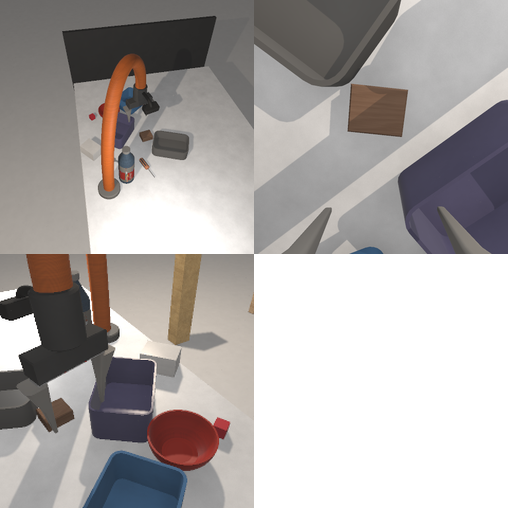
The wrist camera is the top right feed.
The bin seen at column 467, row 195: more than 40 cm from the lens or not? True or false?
False
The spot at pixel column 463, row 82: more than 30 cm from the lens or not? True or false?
False
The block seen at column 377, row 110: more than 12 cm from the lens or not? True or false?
True
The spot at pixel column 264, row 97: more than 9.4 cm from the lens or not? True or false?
True
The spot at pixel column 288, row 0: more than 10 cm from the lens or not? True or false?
True
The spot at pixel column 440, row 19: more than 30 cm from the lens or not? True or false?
False
